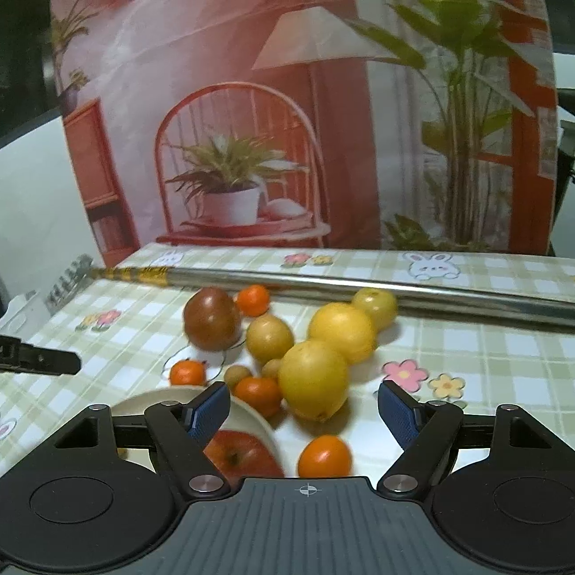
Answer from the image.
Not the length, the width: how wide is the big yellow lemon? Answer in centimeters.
The real width of the big yellow lemon is roughly 5.7 centimetres.

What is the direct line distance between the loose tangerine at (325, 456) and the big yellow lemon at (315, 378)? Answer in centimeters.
Taking depth into account, the loose tangerine and the big yellow lemon are 5.8 centimetres apart.

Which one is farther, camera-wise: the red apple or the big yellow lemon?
Out of the red apple and the big yellow lemon, the one further from the camera is the big yellow lemon.

